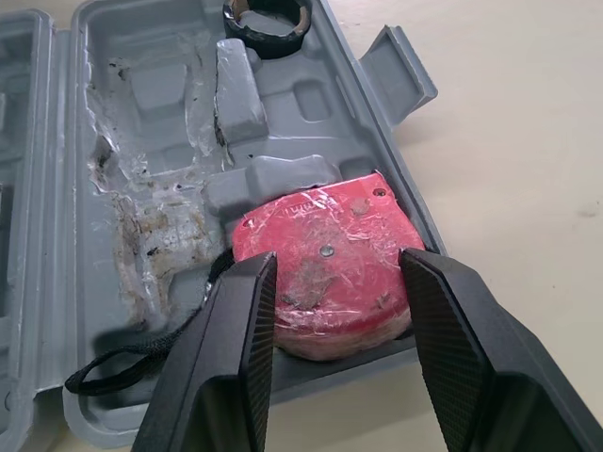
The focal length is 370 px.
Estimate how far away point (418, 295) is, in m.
0.084
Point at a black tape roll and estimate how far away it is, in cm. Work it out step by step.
Location: (270, 46)
Edges: (225, 29), (308, 29)
Size in pixels = 308 - 225 = 83 px
Physical size ≈ 4.1 cm
Distance = focal length · physical size / size in pixels = 370 · 4.1 / 83 = 18.3 cm
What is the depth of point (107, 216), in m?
0.140
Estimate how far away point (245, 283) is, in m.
0.074
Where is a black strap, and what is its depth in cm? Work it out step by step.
Location: (154, 352)
Edges: (133, 344), (148, 374)
Size in pixels = √((148 - 133)² + (374 - 344)²) = 34 px
Physical size ≈ 1.0 cm
Distance = focal length · physical size / size in pixels = 370 · 1.0 / 34 = 10.9 cm
